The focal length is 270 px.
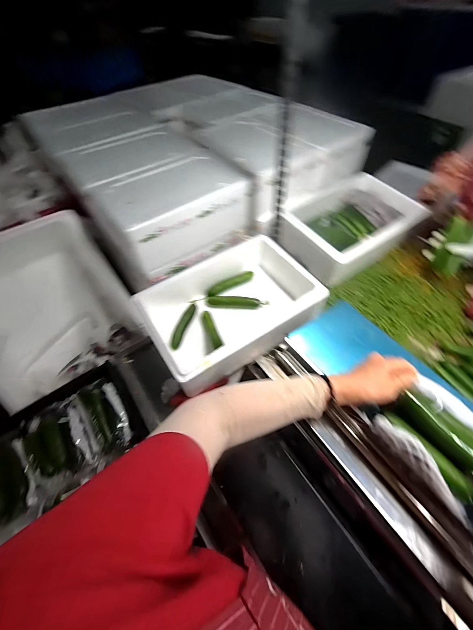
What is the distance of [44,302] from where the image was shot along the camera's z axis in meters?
1.021

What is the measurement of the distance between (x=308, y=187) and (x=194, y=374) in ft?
2.745

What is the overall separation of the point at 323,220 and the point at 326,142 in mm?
260

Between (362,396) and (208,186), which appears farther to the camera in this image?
(208,186)

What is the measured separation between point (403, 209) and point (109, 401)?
1091 mm

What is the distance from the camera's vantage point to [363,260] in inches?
32.09

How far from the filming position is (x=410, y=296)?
79.6 cm

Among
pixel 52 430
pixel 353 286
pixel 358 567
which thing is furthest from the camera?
pixel 353 286

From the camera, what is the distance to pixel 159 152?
0.924 meters

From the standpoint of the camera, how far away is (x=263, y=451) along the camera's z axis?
461 mm

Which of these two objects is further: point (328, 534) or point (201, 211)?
point (201, 211)

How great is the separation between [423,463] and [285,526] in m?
0.222

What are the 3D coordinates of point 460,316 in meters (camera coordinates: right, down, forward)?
(0.649, 0.004, 0.766)

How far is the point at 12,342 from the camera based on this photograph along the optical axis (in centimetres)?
95.7

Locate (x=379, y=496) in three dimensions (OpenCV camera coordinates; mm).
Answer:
(218, 277, 405)

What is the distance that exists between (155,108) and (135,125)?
0.173 m

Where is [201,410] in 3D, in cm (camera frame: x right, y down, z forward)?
(-4.3, 11.7, 32.4)

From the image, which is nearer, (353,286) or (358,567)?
(358,567)

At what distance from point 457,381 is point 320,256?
0.452m

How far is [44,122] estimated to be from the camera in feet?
3.436

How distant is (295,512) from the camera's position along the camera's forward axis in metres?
0.417

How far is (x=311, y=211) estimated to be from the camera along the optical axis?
1.029 m

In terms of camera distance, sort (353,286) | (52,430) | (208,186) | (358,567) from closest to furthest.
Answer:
(358,567)
(52,430)
(353,286)
(208,186)
